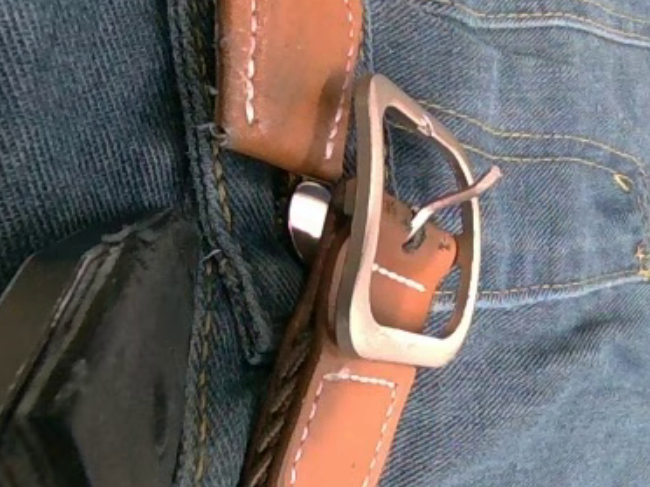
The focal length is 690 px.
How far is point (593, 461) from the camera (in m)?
0.198
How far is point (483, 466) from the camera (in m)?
0.158
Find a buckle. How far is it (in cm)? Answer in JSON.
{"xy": [362, 336], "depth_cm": 10.1}
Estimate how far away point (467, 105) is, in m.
0.156
